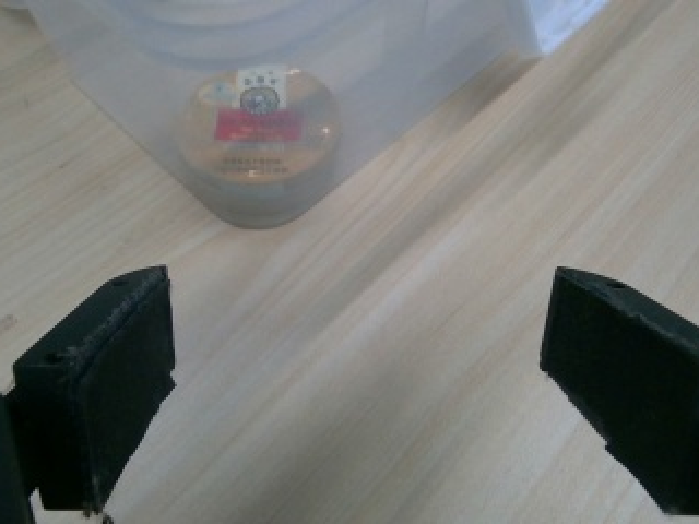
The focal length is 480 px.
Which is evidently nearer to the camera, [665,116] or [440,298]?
[440,298]

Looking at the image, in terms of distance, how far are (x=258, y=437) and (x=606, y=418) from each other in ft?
0.39

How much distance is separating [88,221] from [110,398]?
165 millimetres

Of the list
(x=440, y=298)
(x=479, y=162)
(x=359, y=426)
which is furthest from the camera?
(x=479, y=162)

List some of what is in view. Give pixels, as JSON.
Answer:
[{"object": "small round tin", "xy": [256, 138]}]

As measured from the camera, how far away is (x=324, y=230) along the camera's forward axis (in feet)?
0.69

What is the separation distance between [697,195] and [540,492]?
0.16 meters

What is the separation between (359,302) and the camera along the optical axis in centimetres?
19.5

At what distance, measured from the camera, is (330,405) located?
6.89 inches

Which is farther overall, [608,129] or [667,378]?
[608,129]

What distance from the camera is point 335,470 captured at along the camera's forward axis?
16.5cm

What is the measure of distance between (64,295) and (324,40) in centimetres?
14.5

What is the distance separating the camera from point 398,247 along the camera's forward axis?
207 mm

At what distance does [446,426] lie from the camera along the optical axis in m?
0.17

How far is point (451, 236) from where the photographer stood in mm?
211

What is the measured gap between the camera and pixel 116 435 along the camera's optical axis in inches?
2.74

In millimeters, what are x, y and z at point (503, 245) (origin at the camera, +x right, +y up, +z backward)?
(66, 7, -210)

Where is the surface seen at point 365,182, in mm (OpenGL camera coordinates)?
(7, 37, -224)
